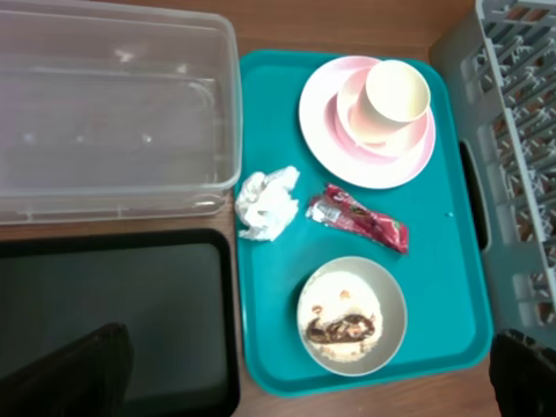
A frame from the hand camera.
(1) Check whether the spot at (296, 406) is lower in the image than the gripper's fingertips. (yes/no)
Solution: yes
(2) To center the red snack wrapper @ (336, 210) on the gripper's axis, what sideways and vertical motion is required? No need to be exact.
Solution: 3 cm to the right and 13 cm down
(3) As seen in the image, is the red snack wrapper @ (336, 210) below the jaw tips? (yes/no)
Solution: no
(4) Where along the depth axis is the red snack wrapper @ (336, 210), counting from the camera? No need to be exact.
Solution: 45 cm
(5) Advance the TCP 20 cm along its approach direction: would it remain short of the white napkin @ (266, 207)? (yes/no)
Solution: yes
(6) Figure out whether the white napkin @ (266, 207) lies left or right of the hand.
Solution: left
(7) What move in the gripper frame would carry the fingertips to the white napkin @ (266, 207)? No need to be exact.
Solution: 5 cm to the left, 9 cm down and 27 cm forward
